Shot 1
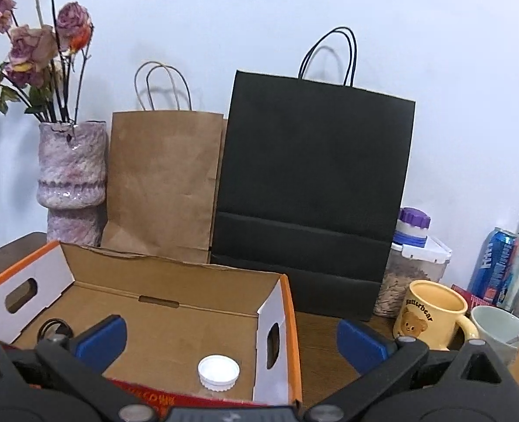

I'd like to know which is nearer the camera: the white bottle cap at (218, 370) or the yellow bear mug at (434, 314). It's the white bottle cap.
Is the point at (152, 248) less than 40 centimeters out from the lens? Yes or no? no
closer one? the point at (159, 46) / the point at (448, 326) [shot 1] The point at (448, 326) is in front.
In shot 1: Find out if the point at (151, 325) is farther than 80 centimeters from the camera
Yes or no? no
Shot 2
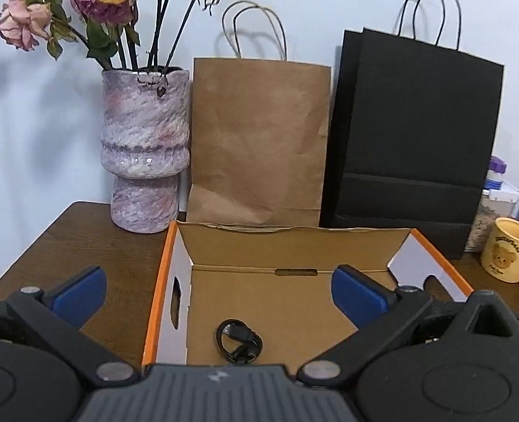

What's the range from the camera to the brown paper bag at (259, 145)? About 49.6 centimeters.
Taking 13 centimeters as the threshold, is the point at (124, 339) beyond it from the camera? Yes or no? yes
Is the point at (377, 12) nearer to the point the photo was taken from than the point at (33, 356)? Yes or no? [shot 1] no
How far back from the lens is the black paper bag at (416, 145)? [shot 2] 45.8 centimeters, roughly.
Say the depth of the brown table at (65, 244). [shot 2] Estimated at 44.4 centimeters.
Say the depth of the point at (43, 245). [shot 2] The camera is 43.0 centimeters from the point at (43, 245).
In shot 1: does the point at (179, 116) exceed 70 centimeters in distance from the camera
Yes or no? no
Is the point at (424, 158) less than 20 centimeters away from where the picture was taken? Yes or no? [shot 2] no
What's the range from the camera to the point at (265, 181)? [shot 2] About 51.1 centimeters from the camera.
